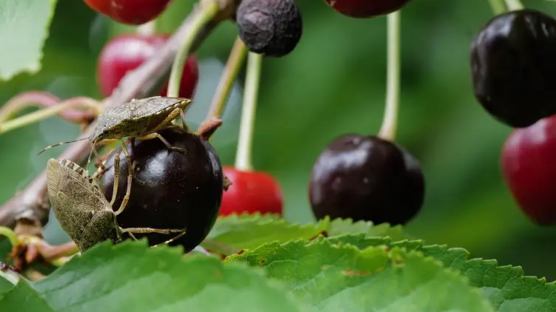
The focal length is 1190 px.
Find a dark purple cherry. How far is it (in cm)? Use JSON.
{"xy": [366, 181], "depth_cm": 20.1}
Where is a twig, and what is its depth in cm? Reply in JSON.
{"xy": [122, 94], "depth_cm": 20.4}
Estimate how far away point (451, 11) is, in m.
0.324
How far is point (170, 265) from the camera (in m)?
0.144
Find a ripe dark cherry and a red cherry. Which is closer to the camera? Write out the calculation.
Ripe dark cherry: pixel (169, 186), depth ≈ 15.7 cm
Red cherry: pixel (135, 56), depth ≈ 23.8 cm
Depths: 15.7 < 23.8
Closer to the camera: ripe dark cherry
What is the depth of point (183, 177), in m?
0.157
